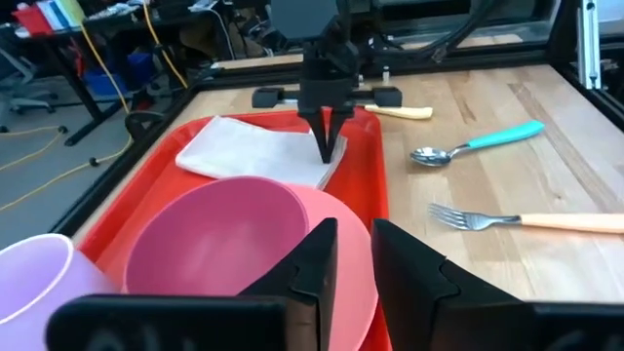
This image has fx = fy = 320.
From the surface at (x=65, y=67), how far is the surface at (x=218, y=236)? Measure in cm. Close to 318.0 cm.
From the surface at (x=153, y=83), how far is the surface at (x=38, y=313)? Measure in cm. Close to 343.1 cm.
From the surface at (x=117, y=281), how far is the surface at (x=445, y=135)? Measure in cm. Close to 45.7 cm.
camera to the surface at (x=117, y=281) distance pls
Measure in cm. 33.6 cm, roughly.
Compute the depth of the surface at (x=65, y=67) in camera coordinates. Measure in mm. About 2603 mm from the camera.
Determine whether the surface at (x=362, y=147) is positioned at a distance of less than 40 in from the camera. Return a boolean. true
